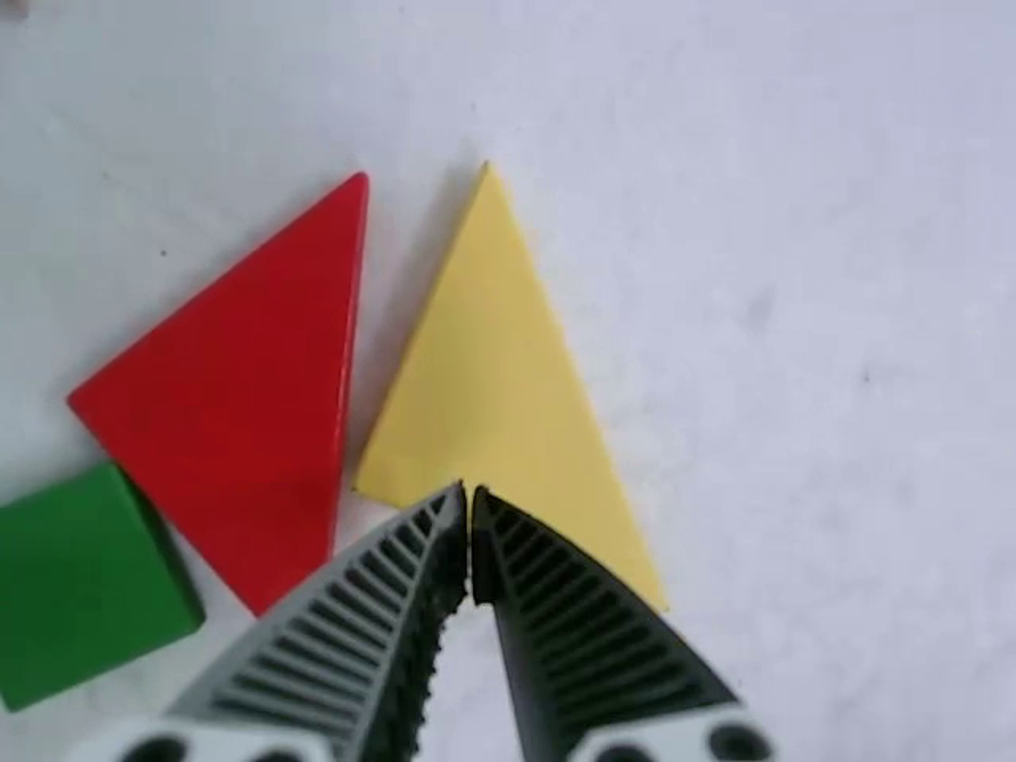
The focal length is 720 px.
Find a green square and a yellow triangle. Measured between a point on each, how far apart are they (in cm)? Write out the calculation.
Green square: at (78, 580), depth ~ 12.1 cm
Yellow triangle: at (499, 396), depth ~ 12.9 cm
Gap in the image plane ~ 7.6 cm
Depth gap = 12.9 - 12.1 = 0.8 cm
Straight-line distance = sqrt(gap in the image plane**2 + depth gap**2) = sqrt(7.6**2 + 0.8**2) = 7.6 cm
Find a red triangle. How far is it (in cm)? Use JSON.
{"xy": [238, 413], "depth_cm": 12.5}
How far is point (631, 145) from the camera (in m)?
0.136
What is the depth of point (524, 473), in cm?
13.2
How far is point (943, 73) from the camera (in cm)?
14.2
